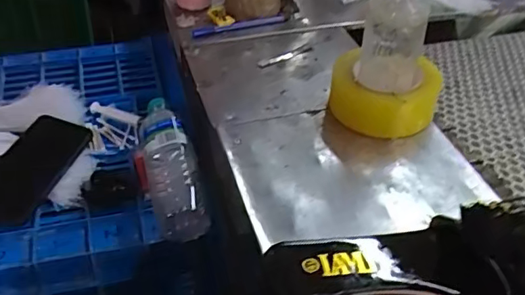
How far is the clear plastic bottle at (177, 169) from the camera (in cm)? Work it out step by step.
Edges: (150, 101), (195, 239)
True size: about 17.9 cm
Apparent size = sqrt((195 - 150)^2 + (239 - 101)^2) = 145 px
Focal length: about 530 px
Distance from the camera = focal length * true size / apparent size = 530 * 17.9 / 145 = 65.4 cm
